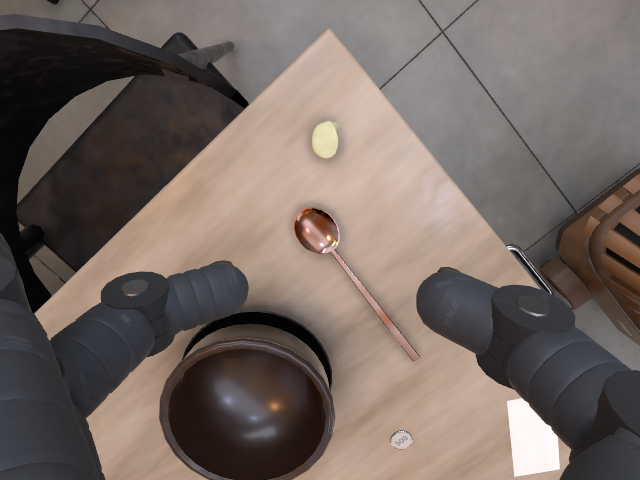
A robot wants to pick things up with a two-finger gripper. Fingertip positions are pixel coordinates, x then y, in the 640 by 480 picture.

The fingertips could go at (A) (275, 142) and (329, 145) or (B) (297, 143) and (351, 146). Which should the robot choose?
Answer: B

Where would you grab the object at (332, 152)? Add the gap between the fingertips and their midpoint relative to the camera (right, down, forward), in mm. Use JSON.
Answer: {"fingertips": [[300, 139], [349, 140]], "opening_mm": 46, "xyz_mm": [4, -95, 412]}

